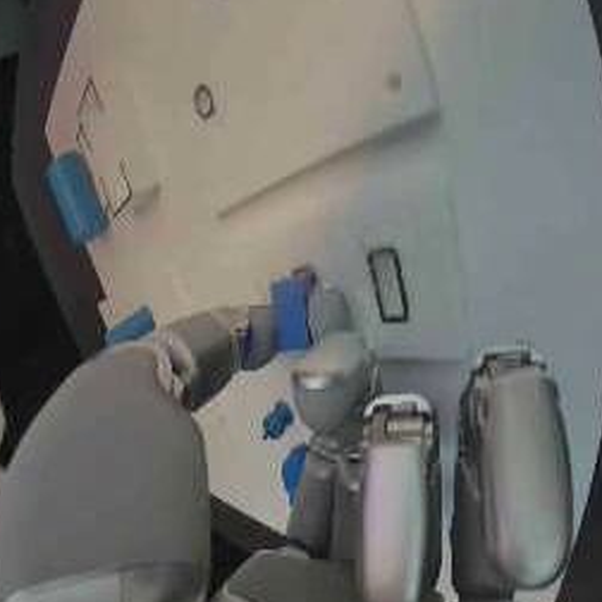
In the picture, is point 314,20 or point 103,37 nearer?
point 314,20

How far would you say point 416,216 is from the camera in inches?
4.12

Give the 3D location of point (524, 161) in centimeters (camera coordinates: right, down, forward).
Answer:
(6.5, -3.5, 8.2)

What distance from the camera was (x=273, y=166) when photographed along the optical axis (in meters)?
0.126

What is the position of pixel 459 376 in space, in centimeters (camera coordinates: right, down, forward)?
(6.1, 2.1, 11.4)

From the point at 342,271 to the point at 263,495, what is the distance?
208 millimetres

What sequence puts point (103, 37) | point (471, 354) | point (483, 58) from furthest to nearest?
point (103, 37)
point (471, 354)
point (483, 58)

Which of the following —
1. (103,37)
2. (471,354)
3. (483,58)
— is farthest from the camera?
(103,37)

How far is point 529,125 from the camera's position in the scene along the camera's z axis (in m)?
0.078

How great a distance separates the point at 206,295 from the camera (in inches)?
7.41

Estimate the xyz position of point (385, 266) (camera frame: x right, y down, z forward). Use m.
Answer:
(0.030, -0.010, 0.115)

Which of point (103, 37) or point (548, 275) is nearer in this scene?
point (548, 275)

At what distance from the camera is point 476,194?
0.093m

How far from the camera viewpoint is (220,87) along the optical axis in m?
0.126

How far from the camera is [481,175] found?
3.55 inches

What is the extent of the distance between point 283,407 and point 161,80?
157mm

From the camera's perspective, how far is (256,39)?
0.359ft

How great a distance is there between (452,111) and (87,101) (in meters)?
0.198

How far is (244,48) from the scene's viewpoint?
11.3cm

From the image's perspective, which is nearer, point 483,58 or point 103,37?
point 483,58

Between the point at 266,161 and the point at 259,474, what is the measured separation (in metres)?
0.204
